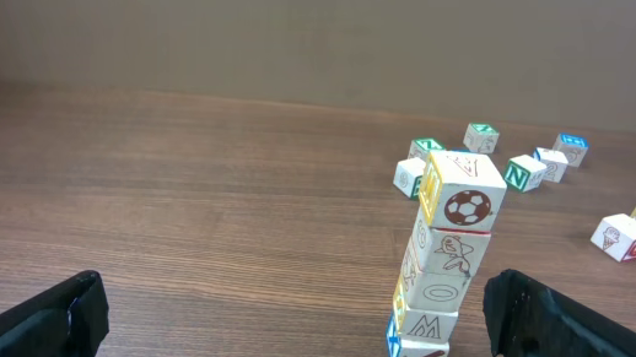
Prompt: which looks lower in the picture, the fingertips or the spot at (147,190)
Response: the fingertips

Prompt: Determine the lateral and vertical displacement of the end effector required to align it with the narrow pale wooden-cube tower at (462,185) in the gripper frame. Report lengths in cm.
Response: 7.5 cm right / 2.5 cm down

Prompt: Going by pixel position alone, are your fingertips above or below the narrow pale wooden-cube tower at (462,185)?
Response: below

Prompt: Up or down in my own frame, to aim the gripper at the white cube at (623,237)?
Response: down

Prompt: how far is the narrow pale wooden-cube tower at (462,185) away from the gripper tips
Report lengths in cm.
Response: 12.0 cm

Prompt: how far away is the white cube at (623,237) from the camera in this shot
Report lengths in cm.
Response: 35.6 cm

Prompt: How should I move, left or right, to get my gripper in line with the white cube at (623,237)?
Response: right

